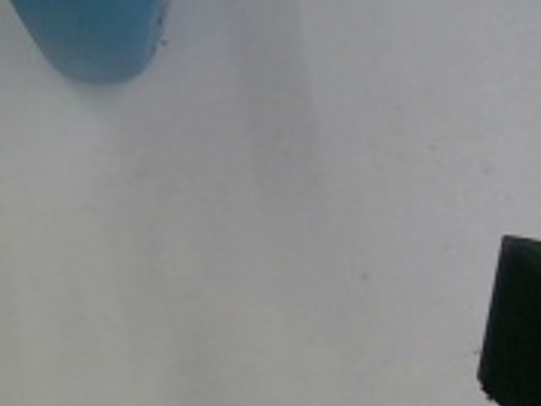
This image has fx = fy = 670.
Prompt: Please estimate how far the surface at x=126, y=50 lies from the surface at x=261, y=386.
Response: Approximately 14.9cm

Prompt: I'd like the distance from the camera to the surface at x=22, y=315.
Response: Approximately 25.2cm

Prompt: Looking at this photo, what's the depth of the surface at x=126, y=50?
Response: Approximately 19.2cm

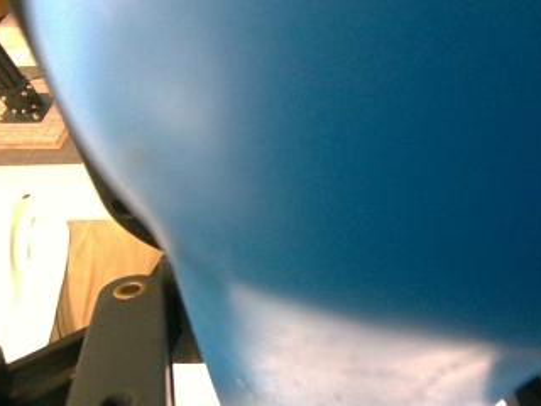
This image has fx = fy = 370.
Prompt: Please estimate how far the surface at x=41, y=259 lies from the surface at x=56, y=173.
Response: Approximately 105.3cm

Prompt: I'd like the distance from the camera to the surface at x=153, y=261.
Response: Approximately 39.5cm

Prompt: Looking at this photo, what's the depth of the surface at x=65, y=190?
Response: Approximately 121.7cm

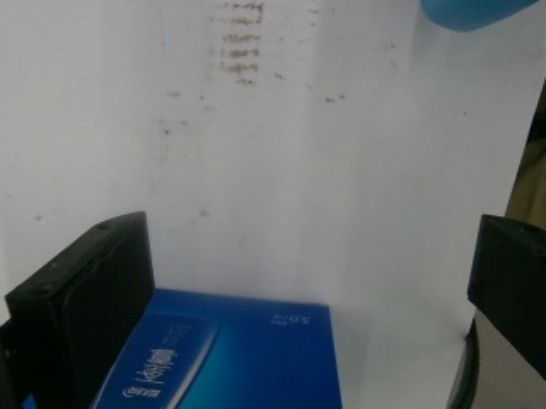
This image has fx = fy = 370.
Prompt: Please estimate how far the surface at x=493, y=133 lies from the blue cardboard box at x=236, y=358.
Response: Approximately 26.8cm

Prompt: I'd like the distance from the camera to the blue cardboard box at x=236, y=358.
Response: Approximately 26.6cm

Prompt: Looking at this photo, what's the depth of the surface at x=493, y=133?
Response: Approximately 29.9cm

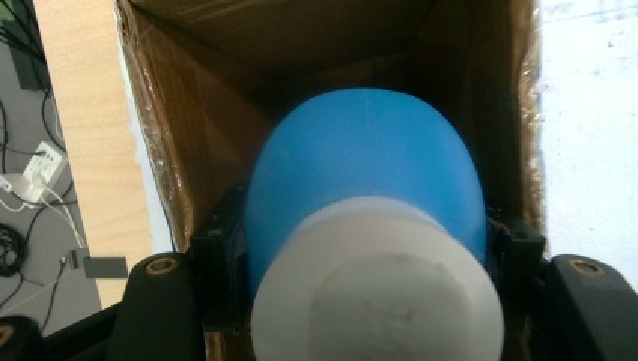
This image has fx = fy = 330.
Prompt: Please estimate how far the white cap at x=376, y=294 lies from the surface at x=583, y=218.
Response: Approximately 25.2cm

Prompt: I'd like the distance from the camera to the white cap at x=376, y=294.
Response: Approximately 5.0cm

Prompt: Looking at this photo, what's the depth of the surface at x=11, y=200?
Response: Approximately 112.0cm

